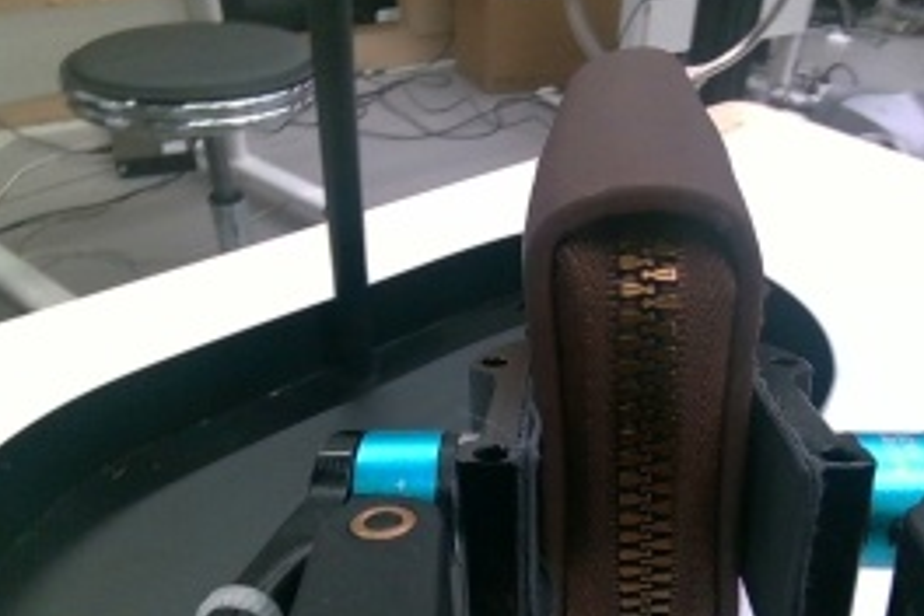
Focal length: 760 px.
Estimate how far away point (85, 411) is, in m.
0.227
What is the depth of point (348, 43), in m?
0.216
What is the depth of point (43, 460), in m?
0.220
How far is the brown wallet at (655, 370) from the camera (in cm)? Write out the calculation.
Actual span ~ 2.6 cm
Edges: (532, 378), (756, 364)
Apparent span = sqrt((756 - 532)**2 + (378 - 364)**2) = 224 px
Depth = focal length * actual span / apparent span = 760 * 2.6 / 224 = 8.8 cm
